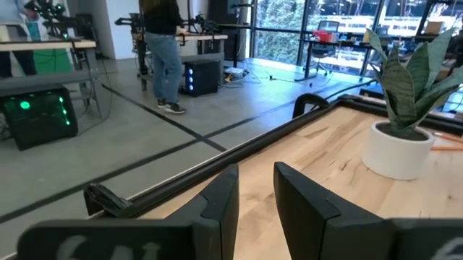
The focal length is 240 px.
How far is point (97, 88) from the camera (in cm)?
281.6
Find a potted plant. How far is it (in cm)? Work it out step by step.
Pixel: (399, 143)
Edge pixels: (410, 179), (415, 52)
Size in pixels = sqrt((415 - 410)^2 + (179 - 52)^2) = 127 px
Physical size: about 21.4 cm
Distance = focal length * physical size / size in pixels = 240 * 21.4 / 127 = 40.4 cm
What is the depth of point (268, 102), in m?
3.611
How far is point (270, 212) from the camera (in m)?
0.331
